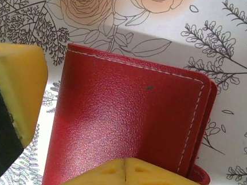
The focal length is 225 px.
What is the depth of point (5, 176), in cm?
15.6
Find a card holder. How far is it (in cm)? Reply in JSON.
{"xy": [126, 110], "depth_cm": 9.7}
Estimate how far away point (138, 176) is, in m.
0.074
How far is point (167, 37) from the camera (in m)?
0.111
